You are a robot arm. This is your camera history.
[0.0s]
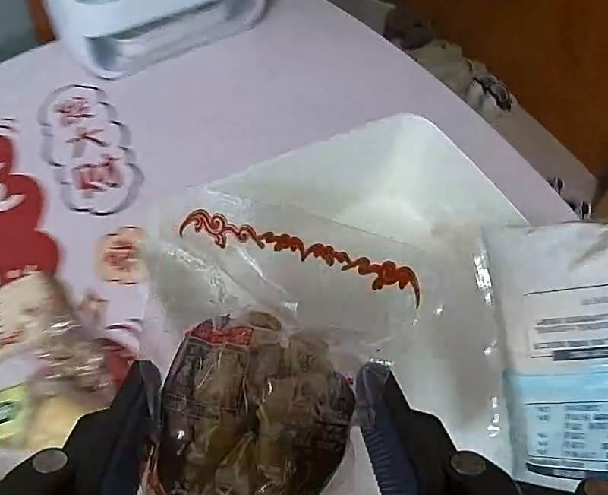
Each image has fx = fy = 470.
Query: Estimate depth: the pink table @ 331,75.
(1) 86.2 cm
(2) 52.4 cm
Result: (2)
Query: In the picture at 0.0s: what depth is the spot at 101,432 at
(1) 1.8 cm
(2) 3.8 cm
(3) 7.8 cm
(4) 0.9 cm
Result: (3)
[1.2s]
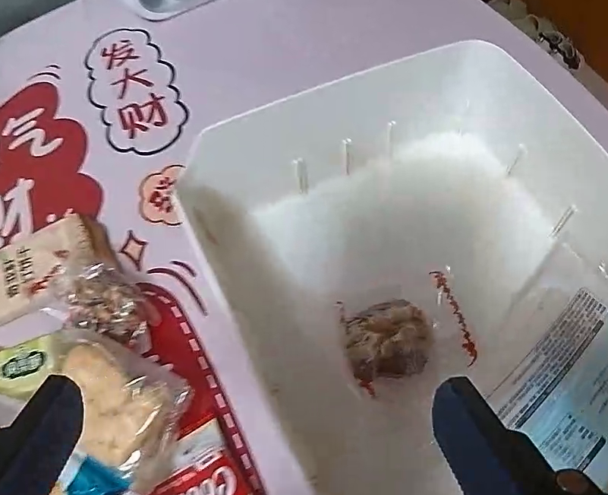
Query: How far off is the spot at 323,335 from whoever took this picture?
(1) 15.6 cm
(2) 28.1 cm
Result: (2)
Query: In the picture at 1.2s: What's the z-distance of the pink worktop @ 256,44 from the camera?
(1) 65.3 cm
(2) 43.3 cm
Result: (2)
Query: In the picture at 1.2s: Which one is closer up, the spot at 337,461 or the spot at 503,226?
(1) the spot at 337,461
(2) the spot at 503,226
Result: (1)
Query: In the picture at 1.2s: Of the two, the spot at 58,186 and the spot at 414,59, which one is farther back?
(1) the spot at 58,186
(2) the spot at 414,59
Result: (1)
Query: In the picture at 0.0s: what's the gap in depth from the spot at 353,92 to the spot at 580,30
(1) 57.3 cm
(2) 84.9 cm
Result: (2)
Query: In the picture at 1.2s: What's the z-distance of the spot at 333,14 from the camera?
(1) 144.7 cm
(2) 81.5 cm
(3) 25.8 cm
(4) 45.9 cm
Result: (4)
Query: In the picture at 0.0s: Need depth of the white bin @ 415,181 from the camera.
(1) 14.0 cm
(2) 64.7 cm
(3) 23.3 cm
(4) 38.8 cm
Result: (4)
